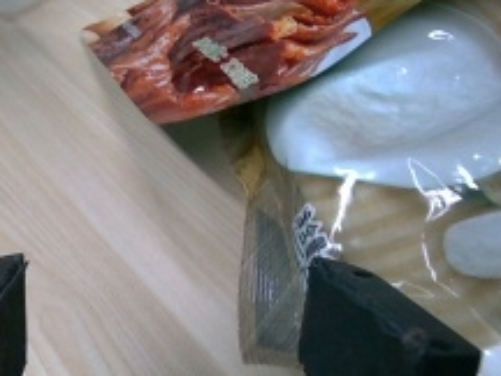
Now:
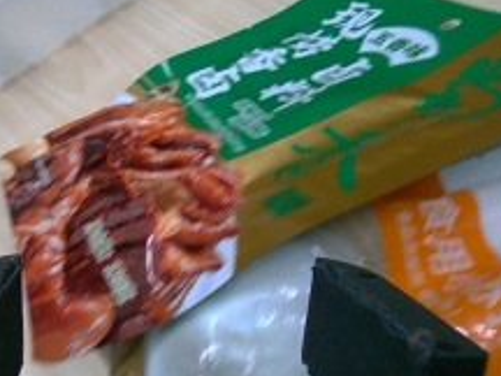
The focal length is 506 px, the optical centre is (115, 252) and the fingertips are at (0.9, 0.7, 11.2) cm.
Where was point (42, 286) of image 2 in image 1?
[152, 94]
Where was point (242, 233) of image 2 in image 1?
[370, 13]
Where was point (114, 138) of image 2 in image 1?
out of view
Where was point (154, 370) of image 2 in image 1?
[287, 127]
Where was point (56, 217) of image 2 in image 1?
[155, 51]
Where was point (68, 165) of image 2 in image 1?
[161, 14]
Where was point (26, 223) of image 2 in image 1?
[121, 63]
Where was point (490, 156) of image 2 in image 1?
out of view
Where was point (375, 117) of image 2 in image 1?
out of view
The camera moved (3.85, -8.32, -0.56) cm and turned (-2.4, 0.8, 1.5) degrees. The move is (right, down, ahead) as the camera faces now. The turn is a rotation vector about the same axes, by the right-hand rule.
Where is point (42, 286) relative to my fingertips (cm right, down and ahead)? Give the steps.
Same point in image 1: (152, 94)
Lens distortion: small
Corrected for the turn = (152, 94) rotated by (2.4, -0.8, -1.5) degrees = (141, 70)
Disparity in y = 70 − 286 = -216 px
Pixels from centre = 70 − 252 = -182 px
Depth = (focal length × move down − pixels from centre × move ahead) ÷ disparity = (506 × (-8.32) − (-182) × (-0.56)) ÷ (-216) = (-4209.92 − 101.92) ÷ (-216) = -4311.84 ÷ (-216) = 20.0 cm
Right of the camera = (x − centre x) × depth ÷ focal length = (42 − 115) × 20.0 ÷ 506 = -2.9 cm
Down from the camera = (y − centre y) × depth ÷ focal length = (286 − 252) × 20.0 ÷ 506 = 1.3 cm
From the fingertips = (right, down, depth) − fingertips = (-2.9, 1.3, 20.0) − (0.9, 0.7, 11.2) = (-3.8, 0.6, 8.8) cm
Between the fingers? no
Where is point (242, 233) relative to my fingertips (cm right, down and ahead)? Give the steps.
Same point in image 1: (370, 13)
Lens distortion: small
Corrected for the turn = (370, 13) rotated by (2.4, -0.8, -1.5) degrees = (360, -18)
Disparity in y = -18 − 233 = -251 px
Pixels from centre = -18 − 252 = -270 px
Depth = (focal length × move down − pixels from centre × move ahead) ÷ disparity = (506 × (-8.32) − (-270) × (-0.56)) ÷ (-251) = (-4209.92 − 151.2) ÷ (-251) = -4361.12 ÷ (-251) = 17.4 cm
Right of the camera = (x − centre x) × depth ÷ focal length = (242 − 115) × 17.4 ÷ 506 = 4.4 cm
Down from the camera = (y − centre y) × depth ÷ focal length = (233 − 252) × 17.4 ÷ 506 = -0.7 cm
From the fingertips = (right, down, depth) − fingertips = (4.4, -0.7, 17.4) − (0.9, 0.7, 11.2) = (3.5, -1.4, 6.2) cm
Between the fingers? no
